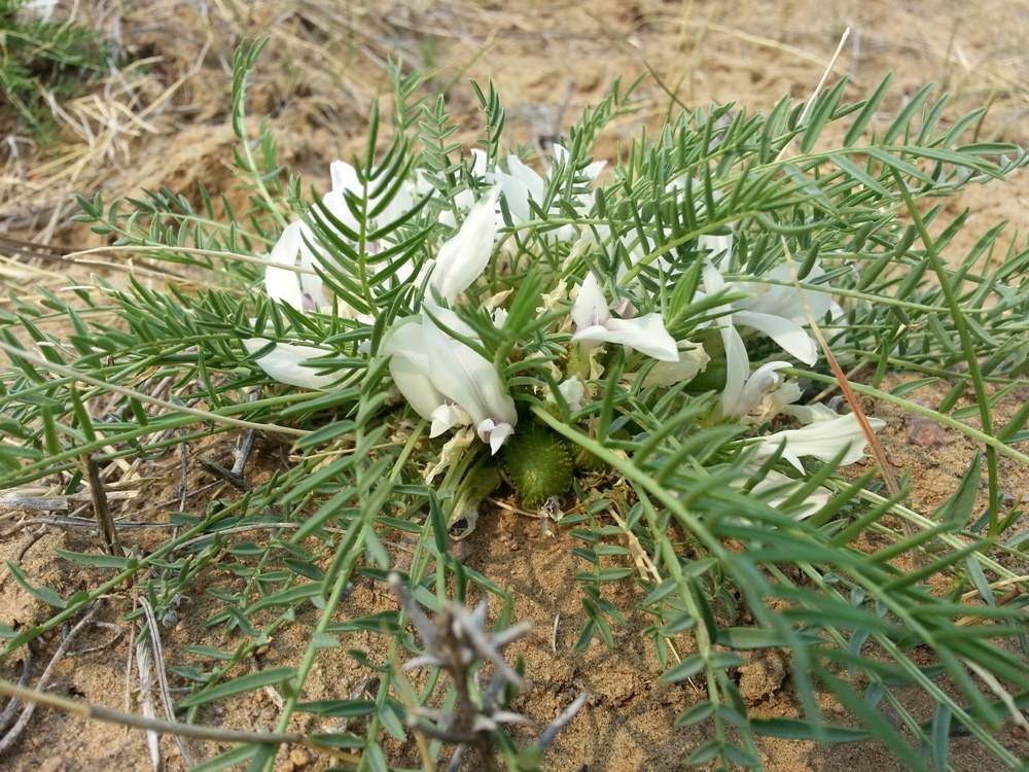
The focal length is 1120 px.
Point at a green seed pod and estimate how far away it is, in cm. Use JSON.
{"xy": [537, 462], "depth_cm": 19.4}
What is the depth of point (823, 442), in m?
0.185
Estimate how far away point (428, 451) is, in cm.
20.2
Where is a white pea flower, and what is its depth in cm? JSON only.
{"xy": [449, 379], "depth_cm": 18.5}
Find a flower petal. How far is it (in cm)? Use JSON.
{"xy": [821, 441], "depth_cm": 18.5}
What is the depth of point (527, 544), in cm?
20.4
